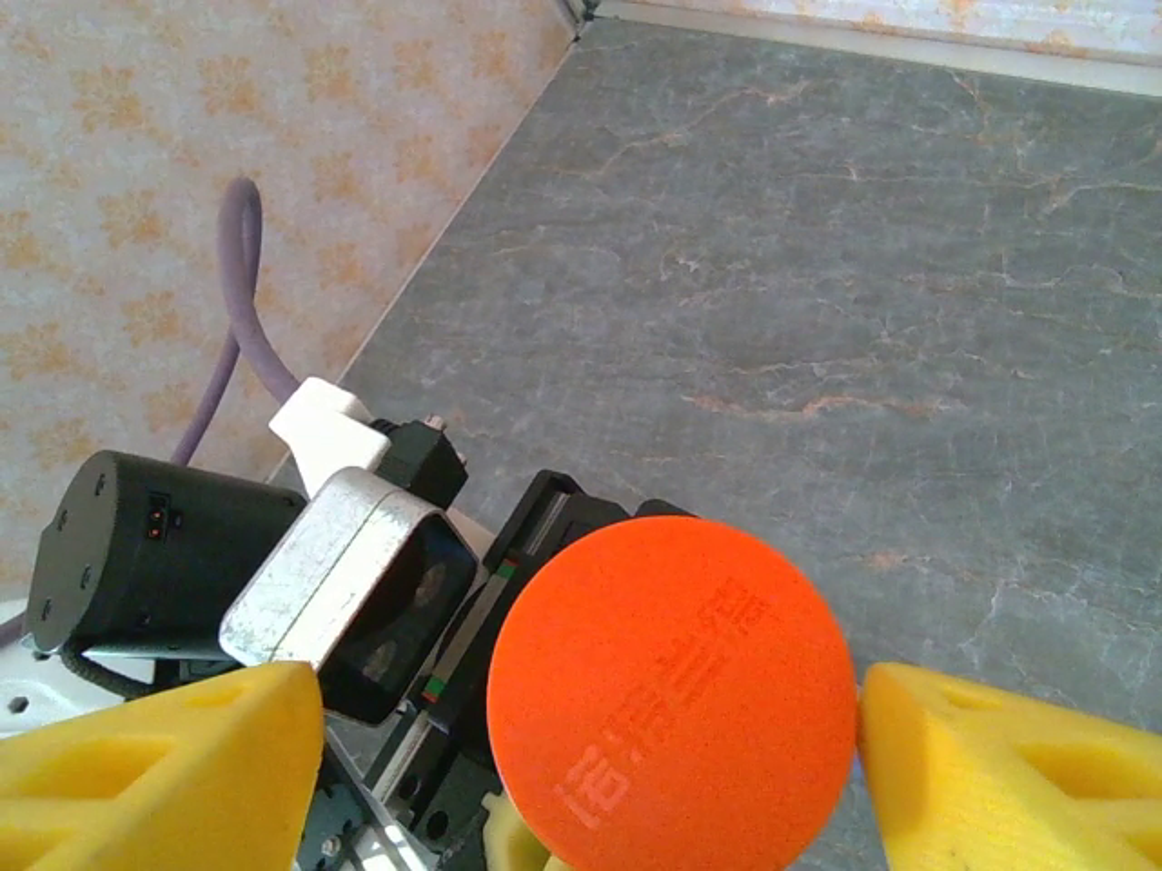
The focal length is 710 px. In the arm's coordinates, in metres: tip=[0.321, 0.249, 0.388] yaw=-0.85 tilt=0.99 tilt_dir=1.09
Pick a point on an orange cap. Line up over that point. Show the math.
Orange cap: pixel (669, 699)
Going straight down, the gripper lands at: (591, 696)
Offset right in the image ≈ 0.010 m
Offset up in the image ≈ -0.001 m
Image right, in the arm's axes = (cos(yaw), sin(yaw)) = (cos(-0.85), sin(-0.85)) = (0.660, -0.751)
Image up, in the arm's axes = (-sin(yaw), cos(yaw)) = (0.751, 0.660)
Move = offset right · image right + offset up · image up = 0.010 · (0.660, -0.751) + (-0.001) · (0.751, 0.660) = (0.006, -0.008) m
Goal = tip + move = (0.321, 0.249) + (0.006, -0.008) = (0.327, 0.241) m
Length of the move = √(0.006² + (-0.008)²) = 0.010 m
Already lined up (within 0.02 m)? 0.010 < 0.02, so yes
